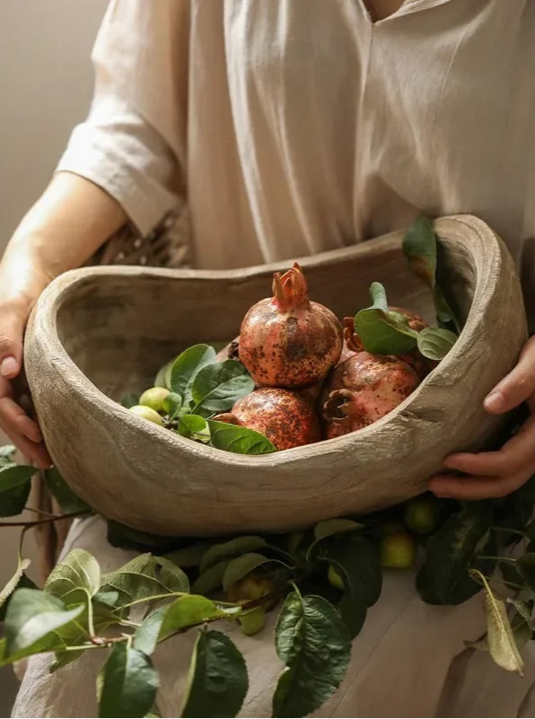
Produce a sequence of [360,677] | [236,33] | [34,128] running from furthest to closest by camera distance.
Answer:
[34,128] > [236,33] > [360,677]

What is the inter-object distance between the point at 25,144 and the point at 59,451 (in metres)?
0.54

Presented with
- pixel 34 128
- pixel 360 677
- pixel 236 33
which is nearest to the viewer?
pixel 360 677

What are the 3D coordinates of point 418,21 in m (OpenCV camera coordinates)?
(0.11, -0.25, 0.59)

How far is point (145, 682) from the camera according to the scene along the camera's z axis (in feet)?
1.29

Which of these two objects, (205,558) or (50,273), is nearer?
(205,558)

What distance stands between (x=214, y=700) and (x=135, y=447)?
0.50ft

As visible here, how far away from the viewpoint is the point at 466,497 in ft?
1.71

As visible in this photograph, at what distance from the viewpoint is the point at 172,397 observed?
1.94 feet

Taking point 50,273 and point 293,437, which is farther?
point 50,273

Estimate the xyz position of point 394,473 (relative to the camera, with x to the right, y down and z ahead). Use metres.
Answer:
(0.08, 0.07, 0.49)

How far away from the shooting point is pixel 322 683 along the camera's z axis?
43 cm

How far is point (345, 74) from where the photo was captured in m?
0.64

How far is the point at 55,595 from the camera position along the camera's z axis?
1.61ft

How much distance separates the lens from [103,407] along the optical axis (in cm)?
49

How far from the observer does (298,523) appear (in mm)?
502

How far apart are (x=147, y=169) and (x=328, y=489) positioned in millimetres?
411

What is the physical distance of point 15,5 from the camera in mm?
865

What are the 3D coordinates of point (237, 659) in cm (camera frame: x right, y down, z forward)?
(-2, 16, 42)

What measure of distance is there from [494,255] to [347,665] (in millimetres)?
292

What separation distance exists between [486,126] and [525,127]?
28 millimetres

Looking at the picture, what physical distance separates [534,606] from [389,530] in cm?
11

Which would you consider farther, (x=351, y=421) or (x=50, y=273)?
(x=50, y=273)
